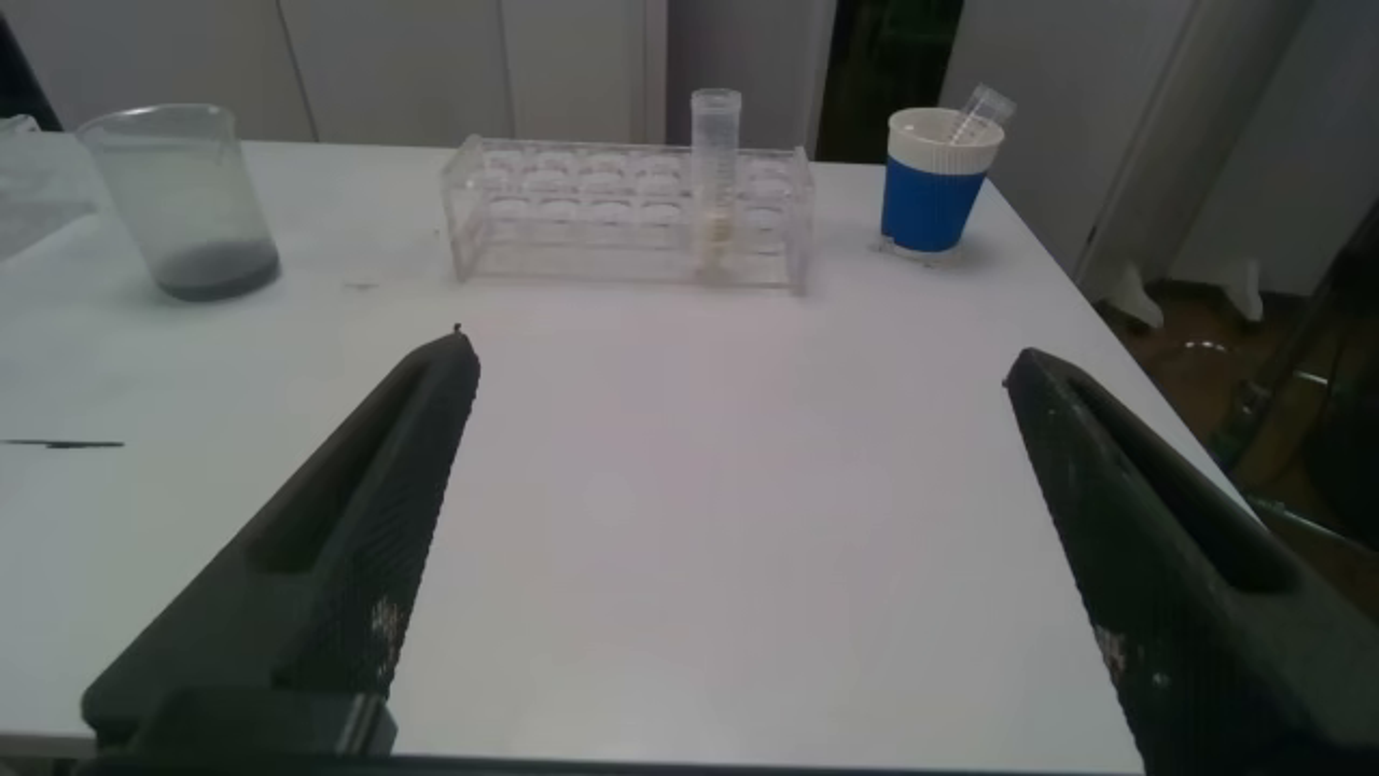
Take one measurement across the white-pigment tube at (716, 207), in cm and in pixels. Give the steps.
Physical size ≈ 12.3 cm
Edges: (715, 89), (718, 283)
Apparent size = √((718 - 715)² + (283 - 89)²) = 194 px
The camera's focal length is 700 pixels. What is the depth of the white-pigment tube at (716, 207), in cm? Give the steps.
Depth = focal length · physical size / apparent size = 700 · 12.3 / 194 = 44.4 cm
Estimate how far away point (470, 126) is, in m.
1.377
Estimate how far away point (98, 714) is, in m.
0.061
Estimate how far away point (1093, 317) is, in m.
0.463
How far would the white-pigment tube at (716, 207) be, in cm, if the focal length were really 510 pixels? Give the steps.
Depth = focal length · physical size / apparent size = 510 · 12.3 / 194 = 32.3 cm
